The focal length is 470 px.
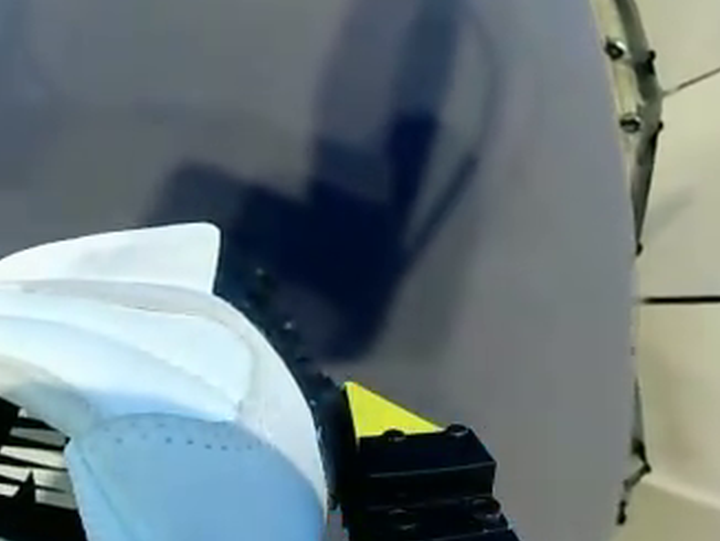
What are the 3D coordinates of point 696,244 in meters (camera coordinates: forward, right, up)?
(1.095, 0.979, 0.037)

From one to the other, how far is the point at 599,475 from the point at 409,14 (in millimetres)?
508

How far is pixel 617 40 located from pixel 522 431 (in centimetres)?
171.9

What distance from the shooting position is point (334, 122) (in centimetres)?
34.9

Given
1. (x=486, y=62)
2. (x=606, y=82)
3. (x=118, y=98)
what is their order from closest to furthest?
1. (x=118, y=98)
2. (x=486, y=62)
3. (x=606, y=82)

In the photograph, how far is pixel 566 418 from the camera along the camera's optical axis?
0.412 metres

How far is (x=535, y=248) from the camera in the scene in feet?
1.322

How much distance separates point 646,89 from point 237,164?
180.0 cm

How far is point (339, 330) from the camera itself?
34.6 centimetres

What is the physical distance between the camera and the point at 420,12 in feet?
1.233

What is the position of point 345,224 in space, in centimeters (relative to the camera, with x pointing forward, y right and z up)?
(34.9, -1.1, 3.5)

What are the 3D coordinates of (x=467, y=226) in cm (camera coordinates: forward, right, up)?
(38.1, 8.9, 3.5)

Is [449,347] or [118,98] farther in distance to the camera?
[449,347]

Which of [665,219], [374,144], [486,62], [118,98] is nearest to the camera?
[118,98]

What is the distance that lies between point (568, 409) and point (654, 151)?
4.693ft

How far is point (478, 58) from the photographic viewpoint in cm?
39.2

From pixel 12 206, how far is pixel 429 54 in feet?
1.205

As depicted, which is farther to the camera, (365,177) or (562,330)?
(562,330)

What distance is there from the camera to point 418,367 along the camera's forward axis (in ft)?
1.198

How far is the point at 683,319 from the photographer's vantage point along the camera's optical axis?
109.5cm

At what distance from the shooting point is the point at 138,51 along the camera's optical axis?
302mm

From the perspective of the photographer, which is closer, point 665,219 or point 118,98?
point 118,98

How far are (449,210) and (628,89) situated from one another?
1.601 meters
